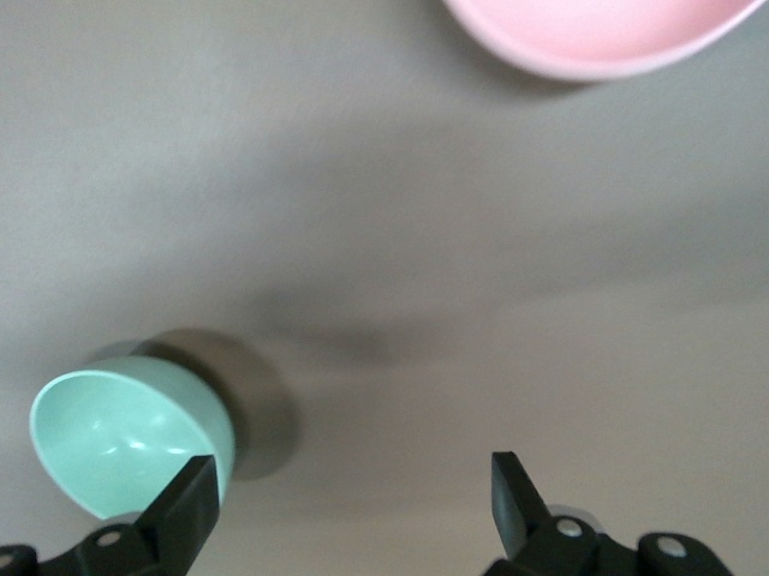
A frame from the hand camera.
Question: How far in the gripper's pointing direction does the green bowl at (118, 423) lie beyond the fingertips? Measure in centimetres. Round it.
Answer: Something like 19 centimetres.

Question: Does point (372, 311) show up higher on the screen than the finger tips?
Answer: Yes.

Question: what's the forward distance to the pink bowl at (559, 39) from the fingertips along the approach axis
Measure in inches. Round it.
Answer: The pink bowl at (559, 39) is 2 inches ahead.

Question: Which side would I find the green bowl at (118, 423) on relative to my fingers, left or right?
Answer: Confirmed: left.

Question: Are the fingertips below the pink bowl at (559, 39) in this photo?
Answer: Yes.

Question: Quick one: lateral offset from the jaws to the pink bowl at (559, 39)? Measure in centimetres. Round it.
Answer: 8 centimetres to the right or so.

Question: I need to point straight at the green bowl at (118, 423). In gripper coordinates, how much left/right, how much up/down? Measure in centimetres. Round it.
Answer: It's 20 centimetres to the left and 7 centimetres down.

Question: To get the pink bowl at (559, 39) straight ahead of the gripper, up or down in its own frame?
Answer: To aim directly at the pink bowl at (559, 39), the end effector must shift, in its own frame, up.

